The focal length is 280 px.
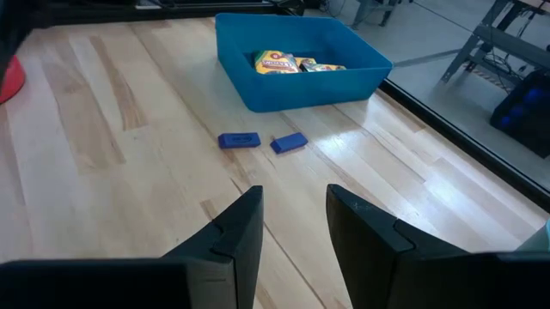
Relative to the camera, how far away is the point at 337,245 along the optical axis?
97 millimetres

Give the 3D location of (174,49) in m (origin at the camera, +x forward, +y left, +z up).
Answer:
(0.478, 0.169, 0.179)

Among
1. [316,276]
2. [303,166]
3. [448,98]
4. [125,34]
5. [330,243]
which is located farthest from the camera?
[448,98]

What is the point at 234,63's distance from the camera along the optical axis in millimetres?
410

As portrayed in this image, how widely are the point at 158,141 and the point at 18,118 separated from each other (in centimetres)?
15.1

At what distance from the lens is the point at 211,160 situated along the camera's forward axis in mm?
324

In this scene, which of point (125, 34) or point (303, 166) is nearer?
point (303, 166)

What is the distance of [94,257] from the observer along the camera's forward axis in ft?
0.74

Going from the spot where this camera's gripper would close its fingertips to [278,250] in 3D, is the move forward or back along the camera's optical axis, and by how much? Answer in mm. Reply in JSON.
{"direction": "forward", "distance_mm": 154}

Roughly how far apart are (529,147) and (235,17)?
8.644ft

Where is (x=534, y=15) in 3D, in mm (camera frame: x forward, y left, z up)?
(2622, -2448, 1304)

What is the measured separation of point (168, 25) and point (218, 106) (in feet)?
0.85

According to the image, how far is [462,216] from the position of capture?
0.34 meters

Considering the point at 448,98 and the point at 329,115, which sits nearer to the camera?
the point at 329,115

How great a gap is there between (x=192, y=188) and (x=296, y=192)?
0.11 metres

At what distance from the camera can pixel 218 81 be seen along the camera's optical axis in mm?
438

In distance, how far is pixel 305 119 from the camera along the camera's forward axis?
41.6cm

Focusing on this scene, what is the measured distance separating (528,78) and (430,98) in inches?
25.81

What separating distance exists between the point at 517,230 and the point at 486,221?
40 mm

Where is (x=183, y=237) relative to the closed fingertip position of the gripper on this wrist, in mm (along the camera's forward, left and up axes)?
(144, 92, -57)

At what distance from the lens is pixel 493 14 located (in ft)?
7.67

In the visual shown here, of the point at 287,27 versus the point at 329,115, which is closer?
the point at 329,115

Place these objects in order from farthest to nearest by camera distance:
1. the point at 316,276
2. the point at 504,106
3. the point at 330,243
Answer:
the point at 504,106 > the point at 330,243 > the point at 316,276

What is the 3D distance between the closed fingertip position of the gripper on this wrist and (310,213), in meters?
0.20

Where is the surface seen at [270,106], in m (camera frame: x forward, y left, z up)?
(0.401, 0.005, 0.068)

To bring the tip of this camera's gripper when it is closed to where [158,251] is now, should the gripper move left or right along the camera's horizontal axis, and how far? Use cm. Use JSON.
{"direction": "left", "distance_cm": 10.9}

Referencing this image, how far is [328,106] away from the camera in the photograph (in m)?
0.45
